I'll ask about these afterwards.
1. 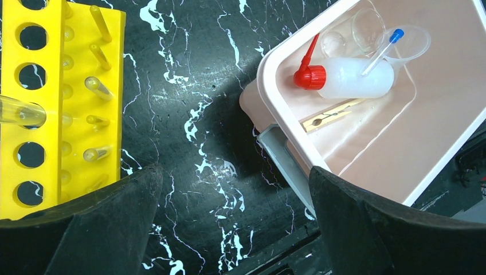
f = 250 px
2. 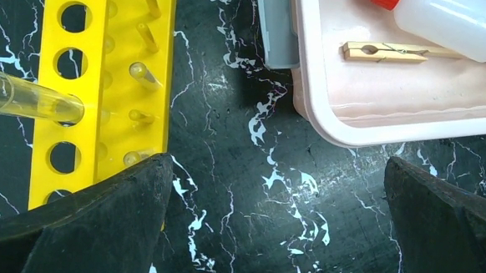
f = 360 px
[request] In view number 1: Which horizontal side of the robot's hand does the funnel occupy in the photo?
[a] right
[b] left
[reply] [a] right
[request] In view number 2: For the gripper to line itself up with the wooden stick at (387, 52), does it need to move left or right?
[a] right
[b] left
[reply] [a] right
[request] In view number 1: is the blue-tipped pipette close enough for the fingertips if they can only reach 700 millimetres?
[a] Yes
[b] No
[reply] [a] Yes
